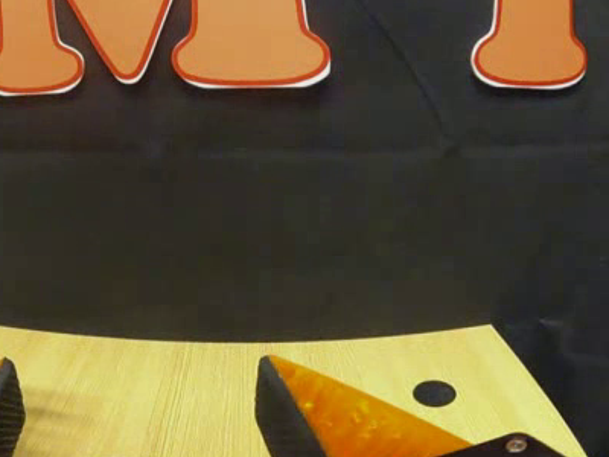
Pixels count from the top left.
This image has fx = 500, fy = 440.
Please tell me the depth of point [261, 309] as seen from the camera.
Looks like 63.6 cm.
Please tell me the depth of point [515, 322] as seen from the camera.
Looks like 68.5 cm.
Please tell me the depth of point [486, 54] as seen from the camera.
Looks like 48.1 cm.
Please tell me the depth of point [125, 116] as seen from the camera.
Looks like 48.2 cm.
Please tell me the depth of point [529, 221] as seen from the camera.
Looks like 59.5 cm.
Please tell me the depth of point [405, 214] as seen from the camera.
Looks like 57.4 cm.
